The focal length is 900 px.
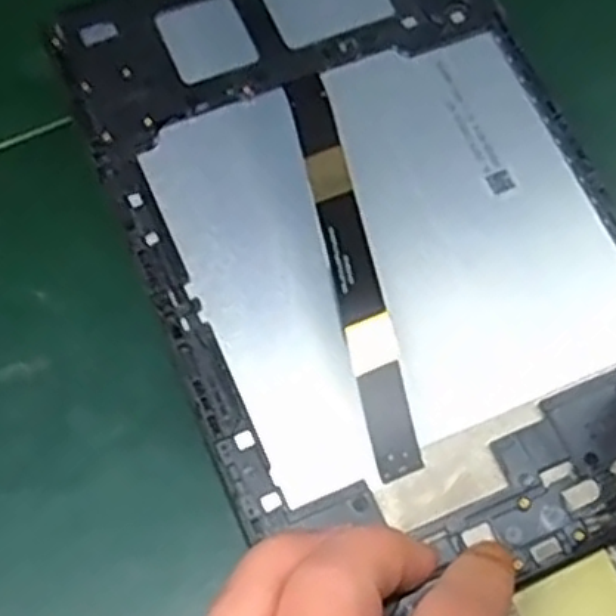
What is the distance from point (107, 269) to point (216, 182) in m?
0.050

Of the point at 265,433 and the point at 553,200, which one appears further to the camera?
the point at 553,200

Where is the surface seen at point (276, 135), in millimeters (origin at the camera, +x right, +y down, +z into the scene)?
(-10, -57, 312)

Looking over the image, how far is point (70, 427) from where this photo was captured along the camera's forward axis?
0.983 ft

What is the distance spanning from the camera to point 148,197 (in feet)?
0.996

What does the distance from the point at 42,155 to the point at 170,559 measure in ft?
0.501

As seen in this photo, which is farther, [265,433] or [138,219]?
[138,219]

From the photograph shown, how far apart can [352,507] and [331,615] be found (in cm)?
5.3

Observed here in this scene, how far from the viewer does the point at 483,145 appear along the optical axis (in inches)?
12.15

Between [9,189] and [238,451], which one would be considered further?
[9,189]

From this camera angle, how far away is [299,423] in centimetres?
27.1

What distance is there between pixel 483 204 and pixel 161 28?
0.421 ft

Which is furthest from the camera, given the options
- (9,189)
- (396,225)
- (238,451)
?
(9,189)

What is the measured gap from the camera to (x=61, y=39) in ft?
1.075

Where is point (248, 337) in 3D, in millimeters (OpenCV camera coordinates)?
(-18, 10, 282)

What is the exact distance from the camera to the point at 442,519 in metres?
0.256

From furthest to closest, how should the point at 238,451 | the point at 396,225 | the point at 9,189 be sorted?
1. the point at 9,189
2. the point at 396,225
3. the point at 238,451

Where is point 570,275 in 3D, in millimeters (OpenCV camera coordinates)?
(86, -10, 291)

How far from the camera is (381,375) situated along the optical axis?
27.5cm

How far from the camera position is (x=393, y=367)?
0.901 ft

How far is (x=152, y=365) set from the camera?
0.304m

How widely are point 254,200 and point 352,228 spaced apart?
34 mm
